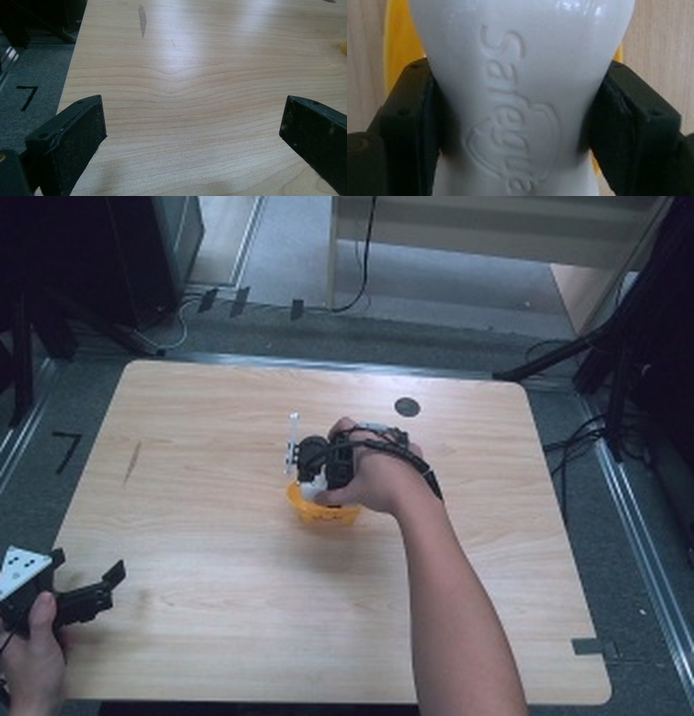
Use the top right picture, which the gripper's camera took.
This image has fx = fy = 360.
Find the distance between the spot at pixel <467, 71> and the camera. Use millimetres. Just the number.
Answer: 78
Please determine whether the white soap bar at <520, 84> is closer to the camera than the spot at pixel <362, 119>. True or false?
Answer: True
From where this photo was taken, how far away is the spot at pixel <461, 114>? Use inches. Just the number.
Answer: 3.3
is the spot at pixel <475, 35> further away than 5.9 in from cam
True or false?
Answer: False
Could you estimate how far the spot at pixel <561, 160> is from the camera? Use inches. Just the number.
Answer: 3.6
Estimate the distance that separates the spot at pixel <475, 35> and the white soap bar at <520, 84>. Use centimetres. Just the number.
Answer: 1.5
